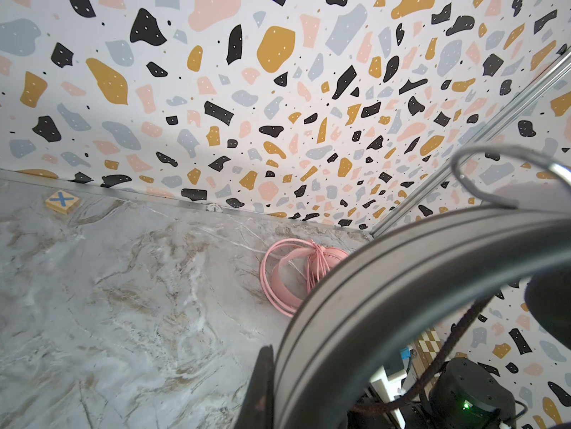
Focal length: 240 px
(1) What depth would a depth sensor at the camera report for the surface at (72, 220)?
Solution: 391 millimeters
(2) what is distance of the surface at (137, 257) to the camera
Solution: 406 millimeters
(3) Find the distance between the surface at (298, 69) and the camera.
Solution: 430 millimeters
